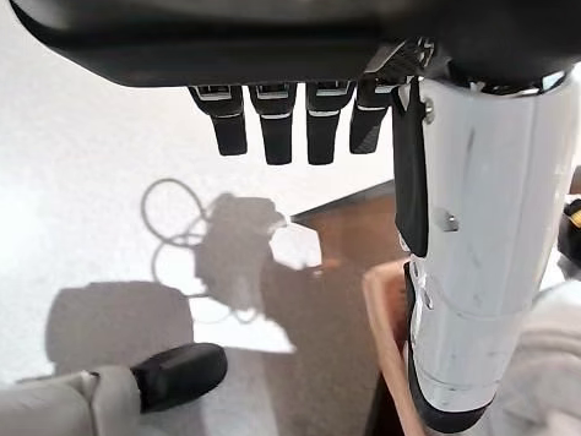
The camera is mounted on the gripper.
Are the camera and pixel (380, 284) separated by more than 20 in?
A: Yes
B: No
B
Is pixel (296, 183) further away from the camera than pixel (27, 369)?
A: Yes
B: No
A
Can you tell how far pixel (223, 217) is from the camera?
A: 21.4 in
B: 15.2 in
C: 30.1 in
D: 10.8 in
A
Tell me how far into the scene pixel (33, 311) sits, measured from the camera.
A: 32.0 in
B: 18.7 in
B
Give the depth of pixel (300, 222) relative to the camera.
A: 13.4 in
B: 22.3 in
B
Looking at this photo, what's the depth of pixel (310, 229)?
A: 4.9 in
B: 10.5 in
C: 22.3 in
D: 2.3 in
C
